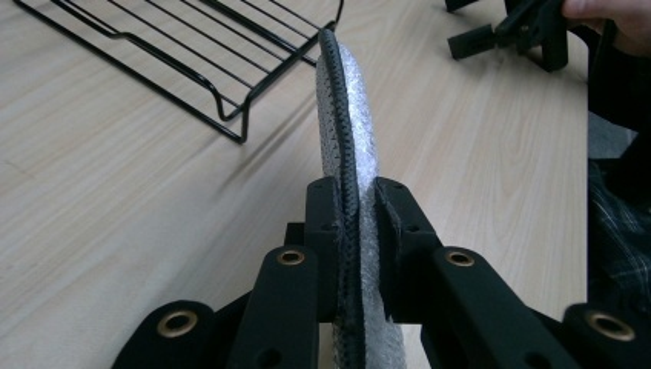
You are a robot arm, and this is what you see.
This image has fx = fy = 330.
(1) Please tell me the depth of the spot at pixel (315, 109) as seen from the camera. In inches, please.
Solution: About 9.9 inches
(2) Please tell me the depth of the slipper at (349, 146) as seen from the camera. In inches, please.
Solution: About 4.3 inches
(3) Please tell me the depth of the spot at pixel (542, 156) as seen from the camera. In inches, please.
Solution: About 11.6 inches
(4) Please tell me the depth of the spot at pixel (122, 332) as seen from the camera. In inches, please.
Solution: About 5.8 inches
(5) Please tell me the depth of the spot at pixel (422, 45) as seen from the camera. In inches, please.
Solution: About 13.6 inches
